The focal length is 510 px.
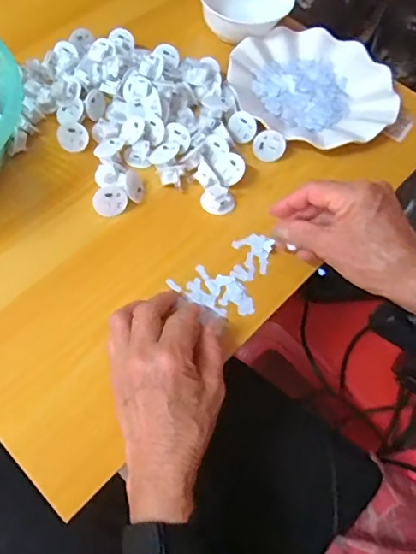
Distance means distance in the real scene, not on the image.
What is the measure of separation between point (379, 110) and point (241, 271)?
0.868 ft

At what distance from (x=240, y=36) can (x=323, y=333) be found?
0.407m

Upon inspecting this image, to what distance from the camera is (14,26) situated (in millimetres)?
614

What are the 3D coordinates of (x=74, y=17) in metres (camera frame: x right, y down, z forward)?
(-0.183, -0.346, 0.643)

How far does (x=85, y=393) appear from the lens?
40.1cm

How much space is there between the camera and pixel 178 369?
361 millimetres

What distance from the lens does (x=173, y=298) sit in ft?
1.429

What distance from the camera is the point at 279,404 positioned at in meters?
0.550

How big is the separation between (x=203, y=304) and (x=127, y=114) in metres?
0.230

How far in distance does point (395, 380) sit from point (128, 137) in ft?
1.555

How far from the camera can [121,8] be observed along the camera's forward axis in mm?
660

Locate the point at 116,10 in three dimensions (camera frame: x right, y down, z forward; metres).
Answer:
(-0.128, -0.359, 0.660)

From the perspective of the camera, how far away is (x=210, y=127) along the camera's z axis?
549 mm

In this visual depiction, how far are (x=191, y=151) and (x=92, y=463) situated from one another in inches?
12.60

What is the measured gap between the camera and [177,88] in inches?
21.58

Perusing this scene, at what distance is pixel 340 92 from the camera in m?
0.623

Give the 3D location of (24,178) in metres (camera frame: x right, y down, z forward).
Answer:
(-0.192, -0.102, 0.493)
